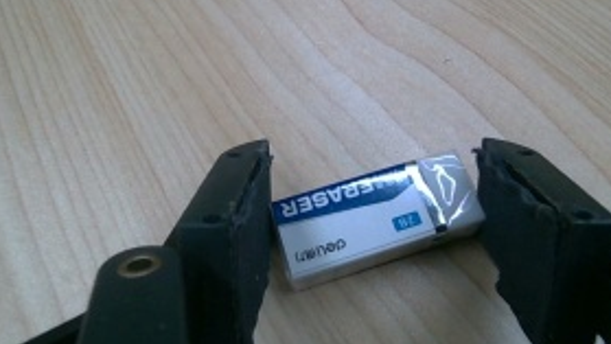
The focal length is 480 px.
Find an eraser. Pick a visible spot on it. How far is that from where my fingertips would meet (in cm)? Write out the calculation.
Where the fingertips would meet: at (374, 169), depth ≈ 11.2 cm
Eraser: at (384, 213), depth ≈ 8.5 cm
Forward = object depth - fingertip depth = 8.5 - 11.2 = -2.7 cm
Right of the fingertips ≈ 0.0 cm
Down from the fingertips ≈ 0.6 cm
Total distance = √(forward² + right² + down²) = √((-2.7)² + 0.0² + 0.6²) = 2.8 cm
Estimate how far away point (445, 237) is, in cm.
8.9
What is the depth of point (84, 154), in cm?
11.9
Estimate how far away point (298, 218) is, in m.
0.09
